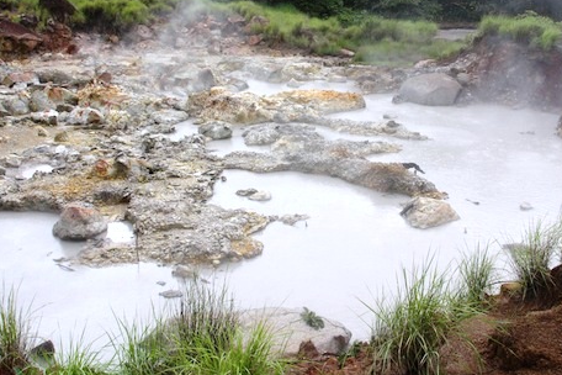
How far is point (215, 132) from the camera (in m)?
7.035
